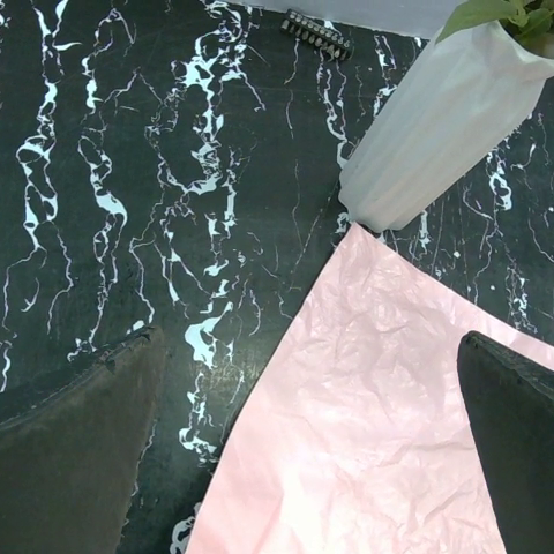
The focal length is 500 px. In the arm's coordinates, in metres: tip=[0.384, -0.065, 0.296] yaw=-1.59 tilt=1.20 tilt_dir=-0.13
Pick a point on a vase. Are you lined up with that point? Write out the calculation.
Vase: pixel (466, 95)
Spot straight below the gripper: (222, 403)
Error right in the image: about 0.114 m
Error up in the image: about 0.166 m
Image right, in the arm's axes = (cos(yaw), sin(yaw)) = (cos(-1.59), sin(-1.59)) = (-0.019, -1.000)
Image up, in the arm's axes = (-sin(yaw), cos(yaw)) = (1.000, -0.019)
Move = error right * image right + error up * image up = 0.114 * (-0.019, -1.000) + 0.166 * (1.000, -0.019) = (0.164, -0.117) m
Goal = tip + move = (0.384, -0.065) + (0.164, -0.117) = (0.548, -0.182) m
Distance to move = sqrt(0.164^2 + (-0.117)^2) = 0.201 m
Lined up (within 0.02 m)? 0.201 >= 0.02, so no
